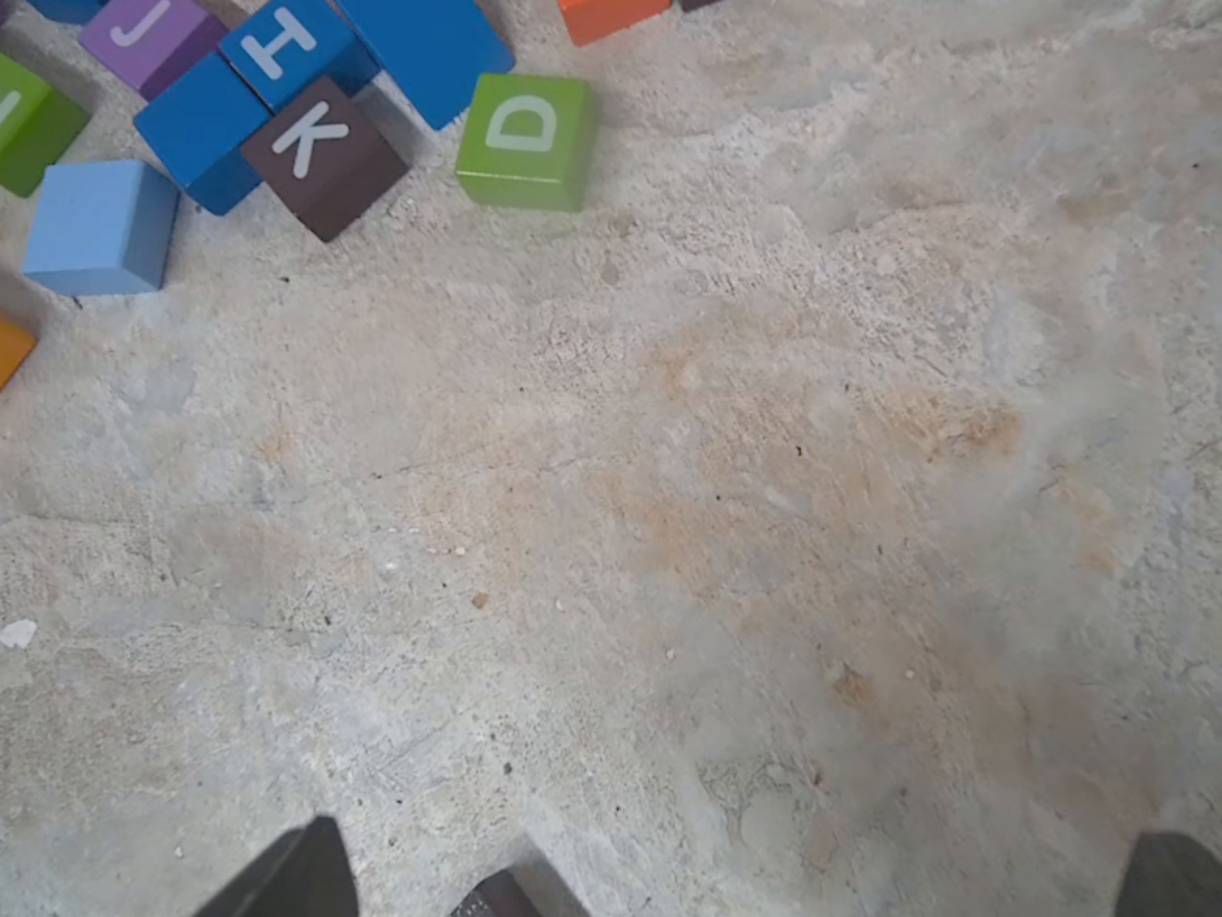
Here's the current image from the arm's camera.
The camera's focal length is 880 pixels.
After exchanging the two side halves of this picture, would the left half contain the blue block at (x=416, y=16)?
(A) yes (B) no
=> (B) no
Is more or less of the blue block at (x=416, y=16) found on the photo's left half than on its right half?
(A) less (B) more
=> (B) more
